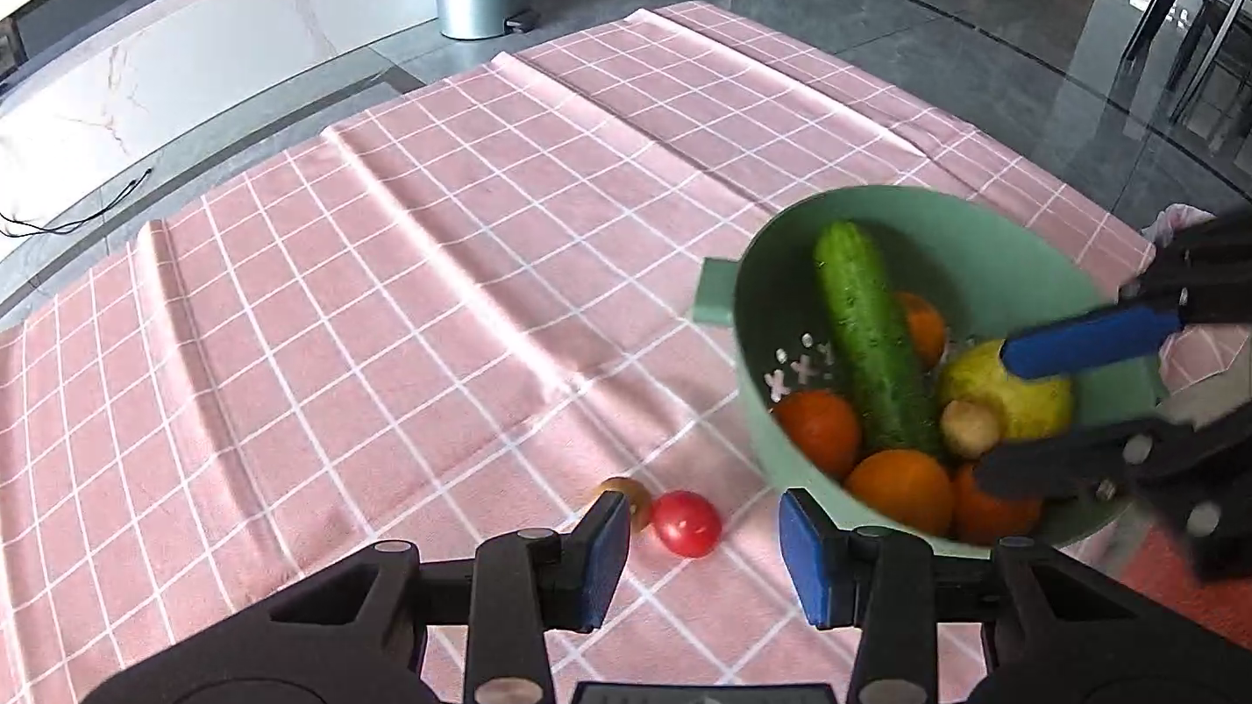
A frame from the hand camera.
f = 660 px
front-most of the cucumber, the green colander bowl: the cucumber
the red cherry tomato width across: 0.028 m
camera-to-yellow-green fruit distance: 0.265 m
the red cherry tomato distance to camera: 0.254 m
